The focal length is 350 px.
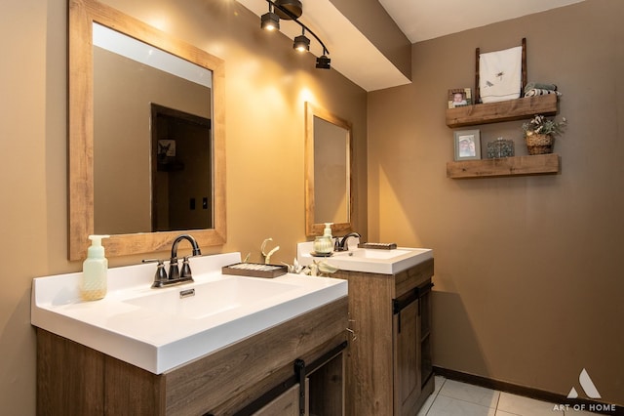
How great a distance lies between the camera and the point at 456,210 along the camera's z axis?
2744 mm

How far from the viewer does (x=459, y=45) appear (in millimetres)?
2734

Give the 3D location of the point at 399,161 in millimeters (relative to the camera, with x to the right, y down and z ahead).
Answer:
(740, -393, 2992)

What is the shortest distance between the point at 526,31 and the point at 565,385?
2429mm

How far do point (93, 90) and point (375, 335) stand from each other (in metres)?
1.71

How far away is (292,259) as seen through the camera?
2.13 meters

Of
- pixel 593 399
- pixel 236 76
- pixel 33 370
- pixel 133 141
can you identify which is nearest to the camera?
pixel 33 370

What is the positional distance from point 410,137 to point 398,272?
4.69 feet

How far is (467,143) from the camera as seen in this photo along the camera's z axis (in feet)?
8.68

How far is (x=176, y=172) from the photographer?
1495 millimetres

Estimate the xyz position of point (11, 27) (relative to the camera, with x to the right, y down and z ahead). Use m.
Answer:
(-0.86, -0.51, 1.01)

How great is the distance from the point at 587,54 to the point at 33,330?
3214 mm

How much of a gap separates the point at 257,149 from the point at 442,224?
1667 mm

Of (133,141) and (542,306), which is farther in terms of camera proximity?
(542,306)

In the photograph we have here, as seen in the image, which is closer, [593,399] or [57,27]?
[57,27]

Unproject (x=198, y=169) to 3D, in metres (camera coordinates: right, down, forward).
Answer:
(-0.51, -0.17, 1.57)

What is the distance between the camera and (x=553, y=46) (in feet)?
7.89

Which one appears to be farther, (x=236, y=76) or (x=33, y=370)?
(x=236, y=76)

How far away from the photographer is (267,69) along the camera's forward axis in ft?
6.44

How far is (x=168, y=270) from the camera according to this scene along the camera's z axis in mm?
1344

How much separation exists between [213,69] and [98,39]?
492 millimetres

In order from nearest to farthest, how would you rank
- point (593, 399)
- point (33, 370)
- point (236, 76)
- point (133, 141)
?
point (33, 370)
point (133, 141)
point (236, 76)
point (593, 399)

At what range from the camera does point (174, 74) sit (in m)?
1.47
